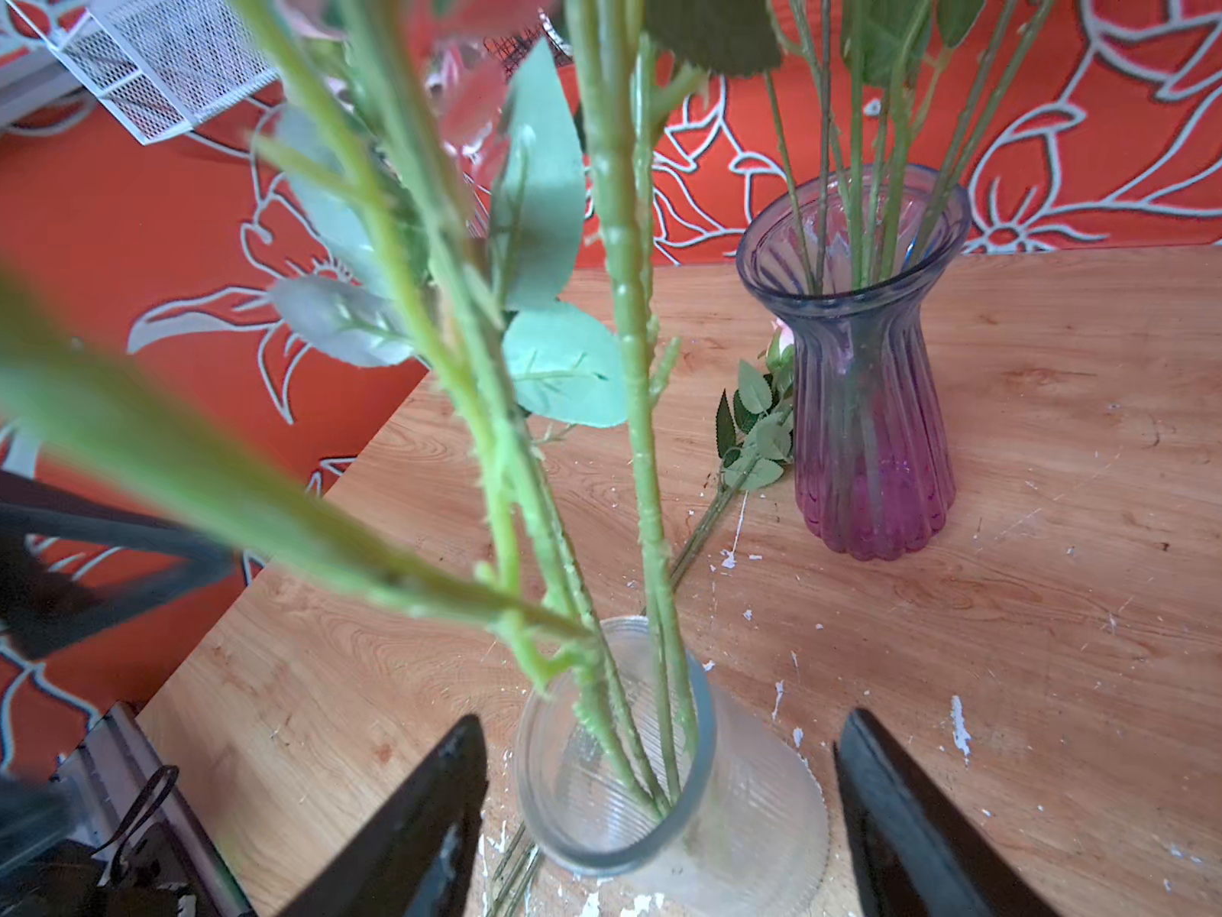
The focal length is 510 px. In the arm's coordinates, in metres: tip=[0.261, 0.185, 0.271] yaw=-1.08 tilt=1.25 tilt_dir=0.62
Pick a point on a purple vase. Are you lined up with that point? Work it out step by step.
Purple vase: pixel (874, 475)
Going straight down, the gripper lands at: (840, 879)
Gap right in the image ≈ 0.071 m
Gap up in the image ≈ 0.165 m
Image right, in the arm's axes = (cos(yaw), sin(yaw)) = (cos(-1.08), sin(-1.08)) = (0.471, -0.882)
Image up, in the arm's axes = (-sin(yaw), cos(yaw)) = (0.882, 0.471)
Move = gap right * image right + gap up * image up = 0.071 * (0.471, -0.882) + 0.165 * (0.882, 0.471) = (0.179, 0.015) m
Target = tip + move = (0.261, 0.185) + (0.179, 0.015) = (0.440, 0.200) m
Length of the move = sqrt(0.179^2 + 0.015^2) = 0.180 m
Lined up (within 0.02 m)? 0.180 >= 0.02, so no
